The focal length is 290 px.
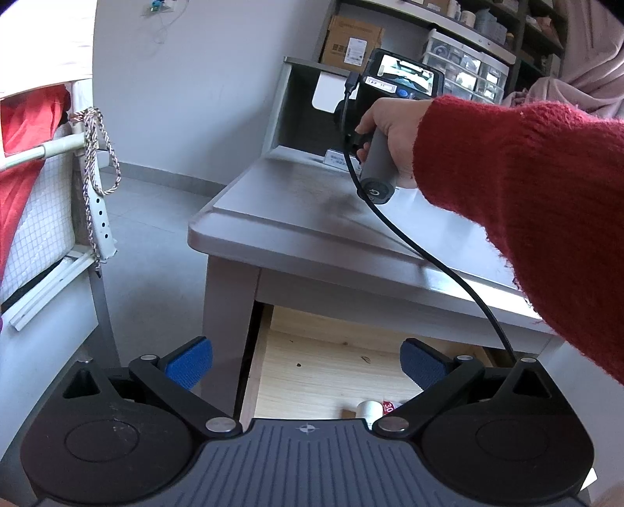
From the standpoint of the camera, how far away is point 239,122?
4.418 feet

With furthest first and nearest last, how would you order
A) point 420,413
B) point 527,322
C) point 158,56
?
point 158,56 → point 527,322 → point 420,413

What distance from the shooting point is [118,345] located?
0.618m

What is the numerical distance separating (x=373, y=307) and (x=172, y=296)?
30.47 inches

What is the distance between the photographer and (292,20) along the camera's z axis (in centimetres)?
105.4

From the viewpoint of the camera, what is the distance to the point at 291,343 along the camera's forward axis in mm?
350

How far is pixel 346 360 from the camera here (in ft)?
1.152

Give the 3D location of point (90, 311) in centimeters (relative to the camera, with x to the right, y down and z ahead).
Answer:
(-36.4, 6.5, 38.8)

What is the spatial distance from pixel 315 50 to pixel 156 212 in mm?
1044

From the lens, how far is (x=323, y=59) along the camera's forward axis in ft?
3.373

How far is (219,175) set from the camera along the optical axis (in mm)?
1495

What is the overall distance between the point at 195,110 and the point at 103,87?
0.765 meters

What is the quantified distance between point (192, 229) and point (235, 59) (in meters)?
1.499

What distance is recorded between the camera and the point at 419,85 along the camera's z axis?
0.809ft

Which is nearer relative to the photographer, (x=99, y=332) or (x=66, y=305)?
(x=66, y=305)

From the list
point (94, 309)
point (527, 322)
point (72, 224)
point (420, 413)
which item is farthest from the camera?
point (94, 309)

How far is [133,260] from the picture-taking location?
92.5cm

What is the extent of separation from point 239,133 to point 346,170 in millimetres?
1172

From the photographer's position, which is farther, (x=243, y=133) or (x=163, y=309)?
(x=243, y=133)

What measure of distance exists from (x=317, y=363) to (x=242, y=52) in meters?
1.518

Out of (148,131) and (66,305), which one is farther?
(148,131)

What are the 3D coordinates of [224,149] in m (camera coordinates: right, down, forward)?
(-0.445, -0.654, 1.426)

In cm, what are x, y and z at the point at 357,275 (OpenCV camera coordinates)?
(3.0, 0.2, 18.1)
